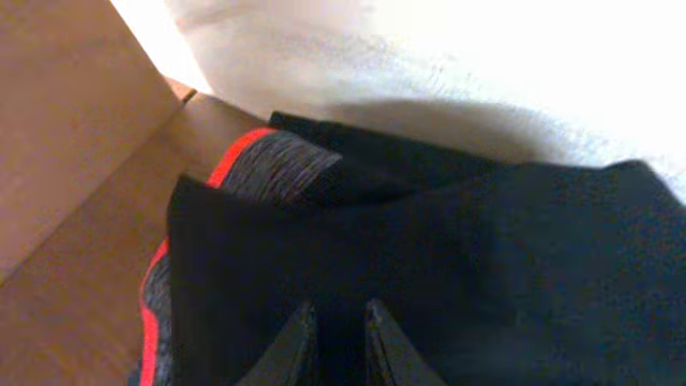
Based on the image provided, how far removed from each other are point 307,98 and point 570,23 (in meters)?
0.20

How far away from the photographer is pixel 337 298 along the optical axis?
151mm

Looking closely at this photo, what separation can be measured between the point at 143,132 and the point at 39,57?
0.12 metres

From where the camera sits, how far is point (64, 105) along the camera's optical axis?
0.30m

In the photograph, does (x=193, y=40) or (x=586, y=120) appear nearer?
(x=586, y=120)

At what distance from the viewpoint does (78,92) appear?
30.1 cm

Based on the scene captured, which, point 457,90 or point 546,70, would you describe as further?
point 457,90

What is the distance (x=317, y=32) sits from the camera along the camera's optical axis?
0.23 metres

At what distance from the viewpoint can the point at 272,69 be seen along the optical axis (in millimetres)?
292

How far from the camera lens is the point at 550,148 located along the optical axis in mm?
199

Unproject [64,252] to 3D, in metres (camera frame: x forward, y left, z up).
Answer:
(0.327, 0.266, -0.056)

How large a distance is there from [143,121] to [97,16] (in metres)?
0.11

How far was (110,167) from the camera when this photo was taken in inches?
14.10

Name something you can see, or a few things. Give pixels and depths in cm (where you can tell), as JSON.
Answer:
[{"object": "grey waistband edged red-orange", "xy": [268, 171]}, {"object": "black garment", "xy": [483, 267]}, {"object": "white wall", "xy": [430, 64], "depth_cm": 20.0}]

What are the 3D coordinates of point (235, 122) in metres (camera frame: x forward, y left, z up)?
(0.383, 0.121, 0.078)

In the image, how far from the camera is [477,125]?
8.49 inches

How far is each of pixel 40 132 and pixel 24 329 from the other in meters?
0.17
